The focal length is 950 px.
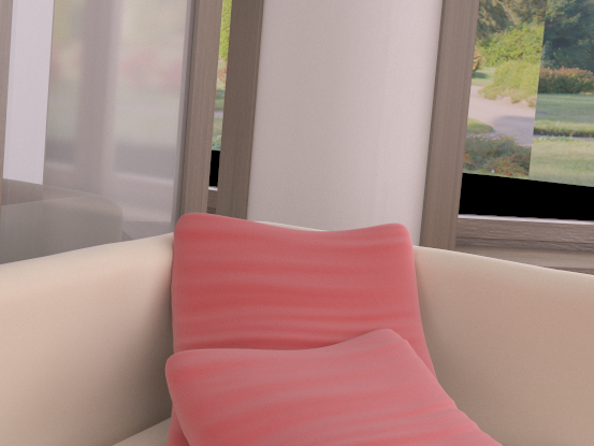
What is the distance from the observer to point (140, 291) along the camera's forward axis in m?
1.68

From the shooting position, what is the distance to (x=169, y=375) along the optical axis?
4.75 feet

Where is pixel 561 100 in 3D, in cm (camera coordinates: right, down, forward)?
(104, -48, 376)

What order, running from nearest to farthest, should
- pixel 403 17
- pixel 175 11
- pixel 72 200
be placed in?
pixel 72 200
pixel 175 11
pixel 403 17

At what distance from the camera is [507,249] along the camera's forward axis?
12.3 ft

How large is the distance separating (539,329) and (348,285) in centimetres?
36

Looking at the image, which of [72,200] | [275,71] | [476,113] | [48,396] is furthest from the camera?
[476,113]

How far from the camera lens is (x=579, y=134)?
381 centimetres

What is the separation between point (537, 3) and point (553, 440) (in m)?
2.29

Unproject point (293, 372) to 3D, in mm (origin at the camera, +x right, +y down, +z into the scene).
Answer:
(-6, 231, 1501)

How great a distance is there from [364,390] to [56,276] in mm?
510

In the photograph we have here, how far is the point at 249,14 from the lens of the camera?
338 cm

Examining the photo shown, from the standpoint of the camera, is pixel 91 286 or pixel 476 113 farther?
pixel 476 113

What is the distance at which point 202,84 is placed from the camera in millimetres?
2209

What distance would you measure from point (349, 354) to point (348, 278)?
0.22 meters

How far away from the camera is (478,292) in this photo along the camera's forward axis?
1.84 meters

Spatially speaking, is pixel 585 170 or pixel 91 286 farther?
pixel 585 170

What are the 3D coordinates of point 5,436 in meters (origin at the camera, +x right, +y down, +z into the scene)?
(-0.43, 0.32, 1.42)

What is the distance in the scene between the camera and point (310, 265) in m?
1.77

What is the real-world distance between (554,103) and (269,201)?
4.00 feet

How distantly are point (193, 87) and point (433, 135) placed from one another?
1275 mm

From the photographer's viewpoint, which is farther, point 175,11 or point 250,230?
point 175,11

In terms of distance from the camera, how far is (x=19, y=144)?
171cm
